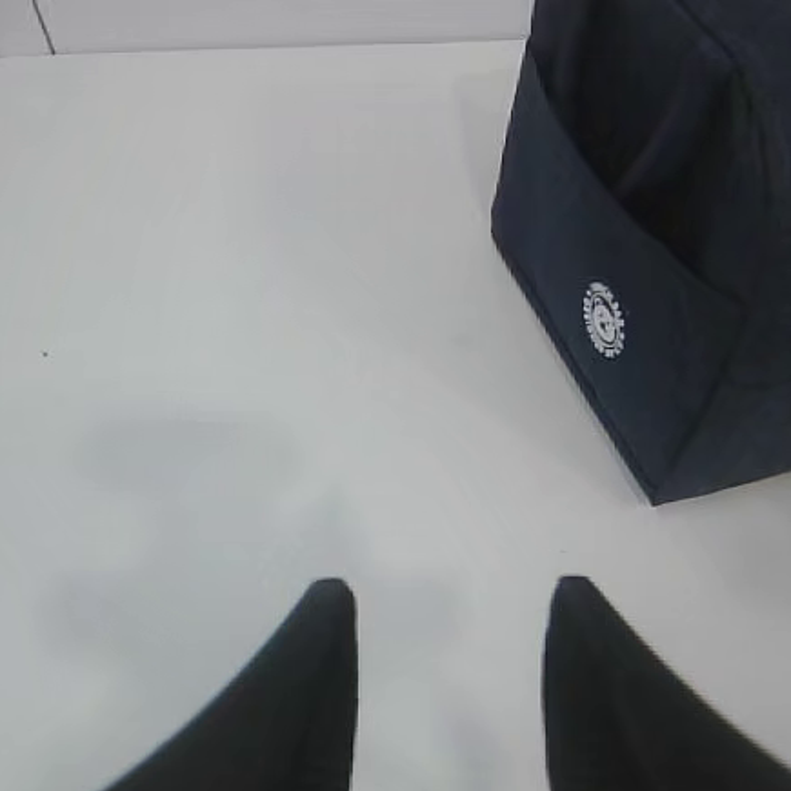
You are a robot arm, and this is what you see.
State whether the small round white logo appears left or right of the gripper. right
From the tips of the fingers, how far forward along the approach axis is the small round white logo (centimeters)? ~28.8 centimeters
